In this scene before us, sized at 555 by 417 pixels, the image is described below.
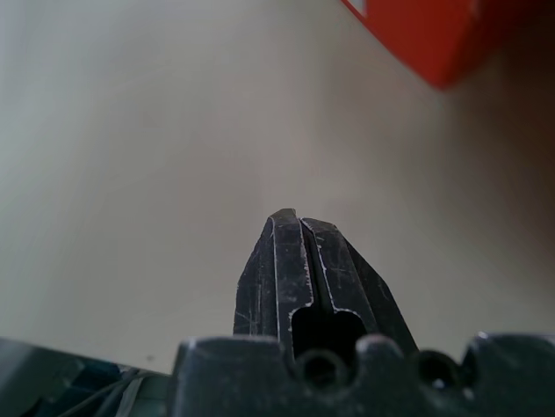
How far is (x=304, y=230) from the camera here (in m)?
0.079

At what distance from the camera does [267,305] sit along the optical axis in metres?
0.062

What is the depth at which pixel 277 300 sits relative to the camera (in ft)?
0.202

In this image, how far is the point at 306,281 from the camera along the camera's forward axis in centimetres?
6.5

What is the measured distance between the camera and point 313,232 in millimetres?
78

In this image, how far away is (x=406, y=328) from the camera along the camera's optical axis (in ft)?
0.203

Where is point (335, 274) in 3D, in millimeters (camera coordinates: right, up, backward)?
(11, -13, -67)

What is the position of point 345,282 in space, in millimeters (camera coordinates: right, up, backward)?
(13, -14, -66)

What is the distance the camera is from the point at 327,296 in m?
0.063

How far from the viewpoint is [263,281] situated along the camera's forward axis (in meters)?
0.067

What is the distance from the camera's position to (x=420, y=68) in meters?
0.129
